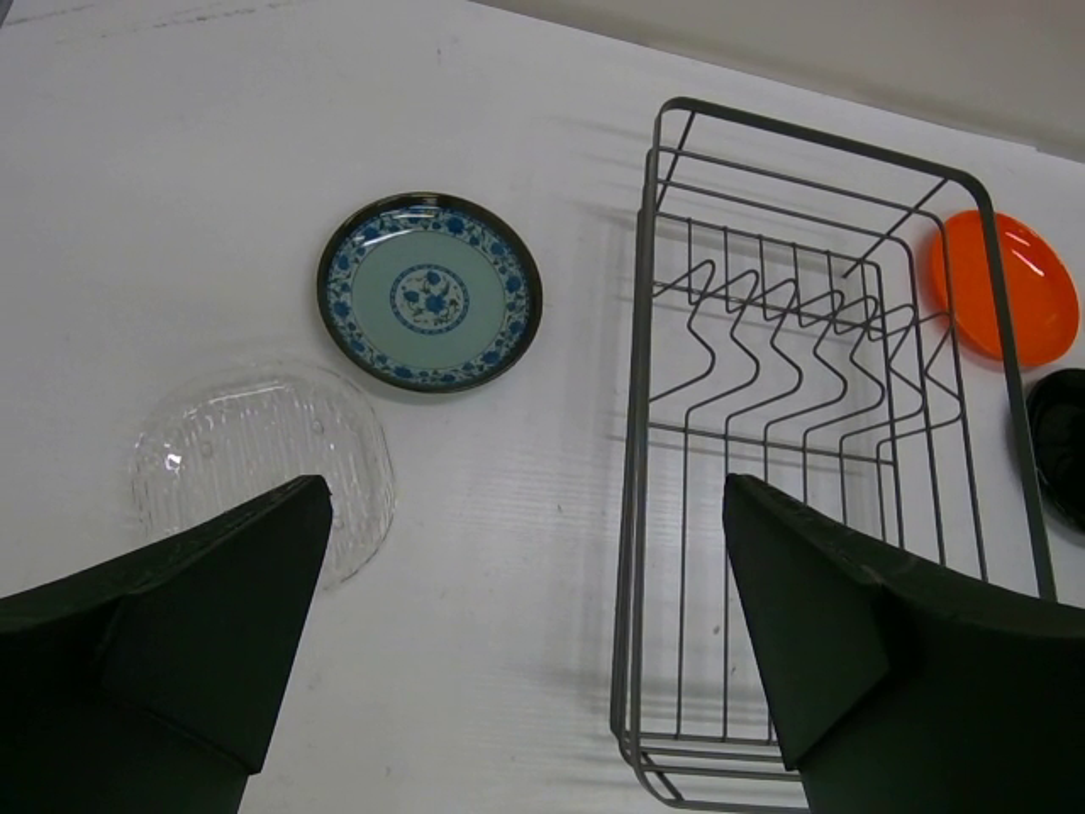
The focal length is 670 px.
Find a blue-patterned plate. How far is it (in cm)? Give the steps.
Position in the image: (428, 284)
Edge pixels: (319, 292), (541, 292)
Size in pixels = 541 - 319 = 222 px
True size: about 14.8 cm
Depth = focal length * true size / size in pixels = 670 * 14.8 / 222 = 44.7 cm
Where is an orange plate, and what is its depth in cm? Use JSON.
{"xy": [1041, 287], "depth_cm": 59.5}
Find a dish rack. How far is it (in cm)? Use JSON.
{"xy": [797, 363], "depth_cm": 51.2}
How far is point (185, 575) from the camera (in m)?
0.09
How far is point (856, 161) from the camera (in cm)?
59.8
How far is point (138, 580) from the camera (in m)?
0.09
